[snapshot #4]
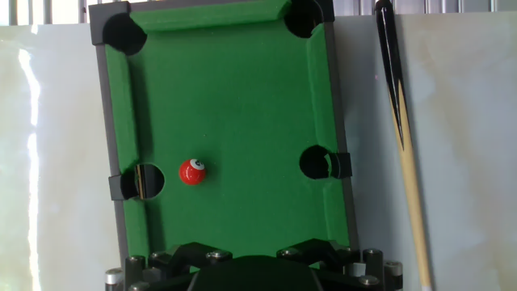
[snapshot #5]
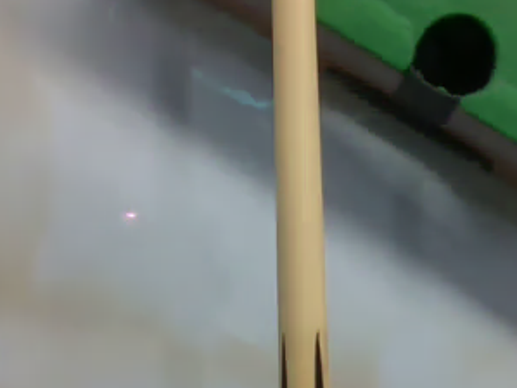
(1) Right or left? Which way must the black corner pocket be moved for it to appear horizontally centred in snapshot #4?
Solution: Right
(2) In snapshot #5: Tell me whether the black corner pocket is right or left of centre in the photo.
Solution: Right
